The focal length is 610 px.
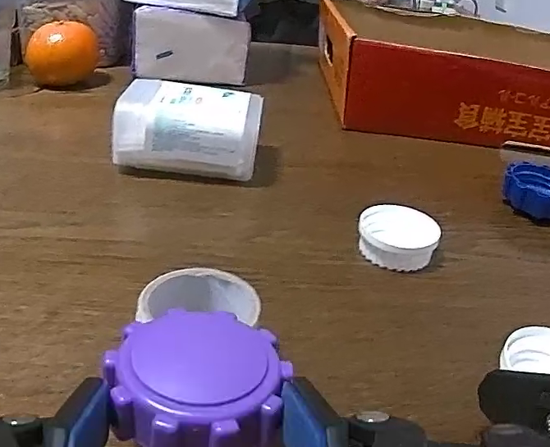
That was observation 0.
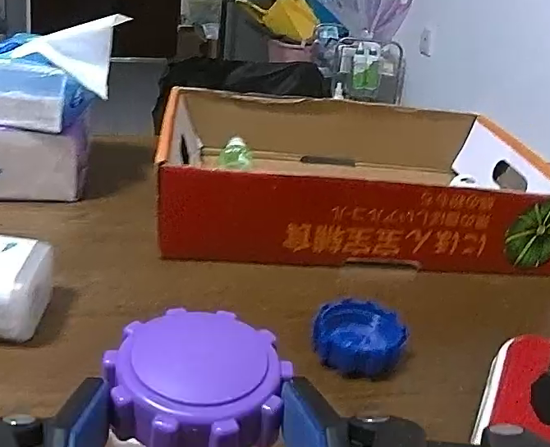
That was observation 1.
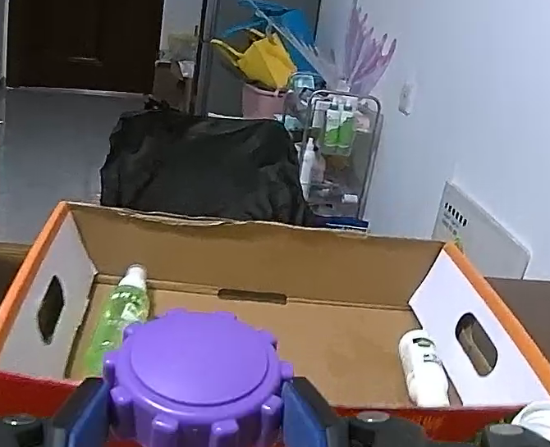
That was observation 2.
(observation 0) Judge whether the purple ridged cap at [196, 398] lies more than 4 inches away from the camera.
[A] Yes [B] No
A

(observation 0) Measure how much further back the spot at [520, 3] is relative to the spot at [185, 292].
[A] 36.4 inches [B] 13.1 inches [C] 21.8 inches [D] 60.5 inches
D

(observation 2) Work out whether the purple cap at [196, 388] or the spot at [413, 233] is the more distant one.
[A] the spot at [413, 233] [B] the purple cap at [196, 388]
A

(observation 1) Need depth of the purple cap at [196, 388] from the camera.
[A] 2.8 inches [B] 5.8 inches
B

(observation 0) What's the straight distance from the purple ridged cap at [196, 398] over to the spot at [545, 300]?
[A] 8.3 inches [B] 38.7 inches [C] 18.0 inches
A

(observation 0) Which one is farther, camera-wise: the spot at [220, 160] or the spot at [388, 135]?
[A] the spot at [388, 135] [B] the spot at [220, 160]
A

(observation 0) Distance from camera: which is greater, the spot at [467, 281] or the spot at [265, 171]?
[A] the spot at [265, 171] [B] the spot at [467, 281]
A

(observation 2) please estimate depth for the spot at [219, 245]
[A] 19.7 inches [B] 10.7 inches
A

